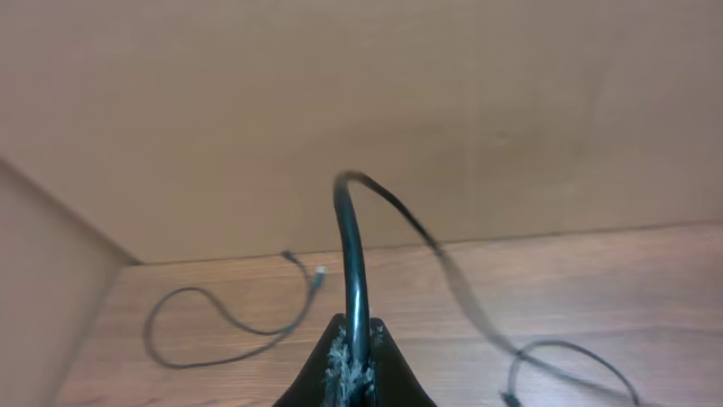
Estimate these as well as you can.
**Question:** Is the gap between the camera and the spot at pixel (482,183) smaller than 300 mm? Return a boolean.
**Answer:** False

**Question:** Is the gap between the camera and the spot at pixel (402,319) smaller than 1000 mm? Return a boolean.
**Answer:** True

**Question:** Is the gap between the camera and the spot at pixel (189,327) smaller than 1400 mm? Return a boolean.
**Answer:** True

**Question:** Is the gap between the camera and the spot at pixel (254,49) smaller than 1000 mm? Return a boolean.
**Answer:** True

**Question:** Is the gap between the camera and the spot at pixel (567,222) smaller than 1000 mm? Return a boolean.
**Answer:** True

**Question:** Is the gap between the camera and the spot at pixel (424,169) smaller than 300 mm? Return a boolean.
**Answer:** False

